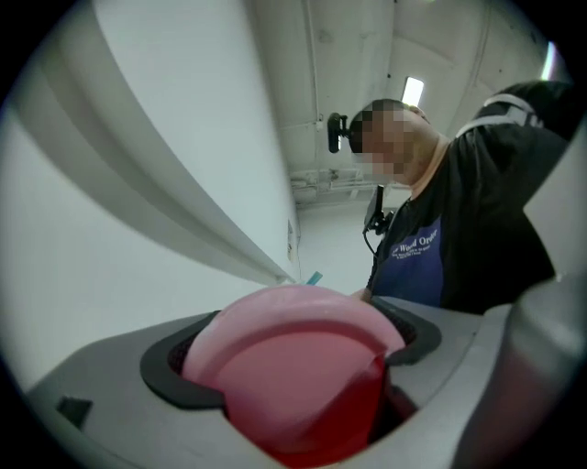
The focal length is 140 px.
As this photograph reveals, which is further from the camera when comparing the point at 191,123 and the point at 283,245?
the point at 283,245

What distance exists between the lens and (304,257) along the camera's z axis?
2.587m

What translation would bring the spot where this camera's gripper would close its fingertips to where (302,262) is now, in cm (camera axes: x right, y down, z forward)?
(10.6, 50.6, 244.2)

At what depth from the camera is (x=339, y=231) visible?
2754mm

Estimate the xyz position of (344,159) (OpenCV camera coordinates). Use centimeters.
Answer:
(87.1, -132.1, 225.2)

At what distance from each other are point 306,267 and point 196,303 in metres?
2.147

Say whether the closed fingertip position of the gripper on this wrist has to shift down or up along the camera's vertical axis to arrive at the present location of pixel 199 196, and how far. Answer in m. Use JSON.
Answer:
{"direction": "up", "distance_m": 0.172}

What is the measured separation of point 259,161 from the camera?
2.818 ft

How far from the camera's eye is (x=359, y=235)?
2658 millimetres

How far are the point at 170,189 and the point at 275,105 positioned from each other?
67.08 inches

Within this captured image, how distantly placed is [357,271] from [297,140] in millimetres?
2381

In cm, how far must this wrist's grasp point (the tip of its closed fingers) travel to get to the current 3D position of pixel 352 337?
5.3

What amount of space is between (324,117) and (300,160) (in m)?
0.746

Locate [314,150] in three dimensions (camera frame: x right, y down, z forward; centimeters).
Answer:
(27.3, -125.1, 190.9)

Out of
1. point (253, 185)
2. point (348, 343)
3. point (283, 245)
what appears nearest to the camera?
point (348, 343)

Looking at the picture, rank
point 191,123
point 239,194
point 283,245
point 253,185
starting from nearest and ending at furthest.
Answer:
point 191,123 < point 239,194 < point 253,185 < point 283,245

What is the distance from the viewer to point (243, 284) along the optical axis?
890mm

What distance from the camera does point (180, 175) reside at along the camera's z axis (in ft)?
0.999

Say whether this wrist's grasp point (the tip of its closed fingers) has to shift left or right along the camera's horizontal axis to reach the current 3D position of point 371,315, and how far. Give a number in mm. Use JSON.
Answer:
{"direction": "right", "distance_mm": 34}

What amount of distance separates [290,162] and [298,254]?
65.17 inches

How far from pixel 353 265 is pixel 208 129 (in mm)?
2644

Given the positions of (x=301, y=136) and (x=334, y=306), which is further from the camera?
(x=301, y=136)

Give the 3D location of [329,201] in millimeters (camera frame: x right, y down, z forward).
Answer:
(762, -721, 3040)

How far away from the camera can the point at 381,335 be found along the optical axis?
0.060 m

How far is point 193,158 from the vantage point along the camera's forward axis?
309 mm

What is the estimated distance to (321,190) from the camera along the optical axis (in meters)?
2.698
